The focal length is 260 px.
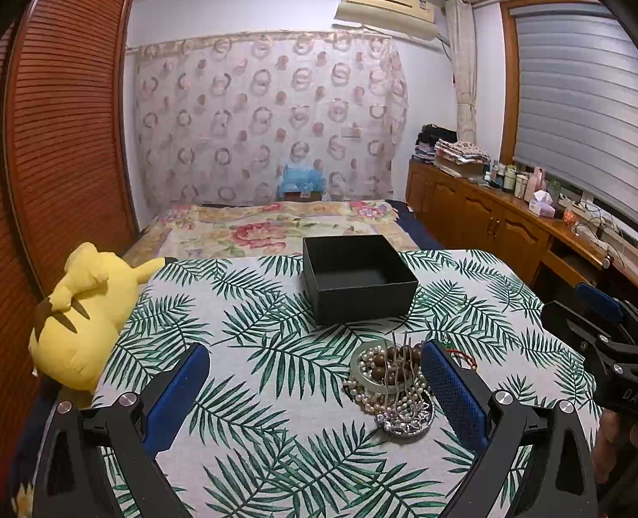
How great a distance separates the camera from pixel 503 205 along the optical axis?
1.205 meters

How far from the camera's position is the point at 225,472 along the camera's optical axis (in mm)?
152

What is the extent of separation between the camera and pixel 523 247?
3.523ft

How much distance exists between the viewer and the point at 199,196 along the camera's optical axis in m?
2.000

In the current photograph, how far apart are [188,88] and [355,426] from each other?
2.275m

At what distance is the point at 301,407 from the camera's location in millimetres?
218

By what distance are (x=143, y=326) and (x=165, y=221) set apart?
1138 millimetres

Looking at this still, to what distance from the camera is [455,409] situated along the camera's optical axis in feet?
0.235

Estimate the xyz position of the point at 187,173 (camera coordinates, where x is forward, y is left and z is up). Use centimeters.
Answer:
(188.4, 107.6, 72.0)

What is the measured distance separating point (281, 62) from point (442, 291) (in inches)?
81.50

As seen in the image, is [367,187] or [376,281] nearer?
[376,281]

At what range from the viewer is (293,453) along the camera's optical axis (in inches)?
6.95

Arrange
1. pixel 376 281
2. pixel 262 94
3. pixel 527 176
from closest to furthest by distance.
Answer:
1. pixel 376 281
2. pixel 527 176
3. pixel 262 94

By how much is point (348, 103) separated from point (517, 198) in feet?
4.794

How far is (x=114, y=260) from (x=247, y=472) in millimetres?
654

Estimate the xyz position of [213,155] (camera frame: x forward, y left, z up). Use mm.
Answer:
(1864, 842, 841)

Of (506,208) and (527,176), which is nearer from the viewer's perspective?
(506,208)

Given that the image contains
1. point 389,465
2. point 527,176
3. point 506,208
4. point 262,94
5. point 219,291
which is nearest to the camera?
point 389,465

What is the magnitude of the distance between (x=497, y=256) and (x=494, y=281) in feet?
3.665

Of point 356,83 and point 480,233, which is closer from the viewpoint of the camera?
point 480,233

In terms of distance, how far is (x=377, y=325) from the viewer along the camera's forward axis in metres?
0.317

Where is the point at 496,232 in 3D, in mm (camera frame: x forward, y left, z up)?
(1272, -1038, 164)

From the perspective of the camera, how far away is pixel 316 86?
1.756 m
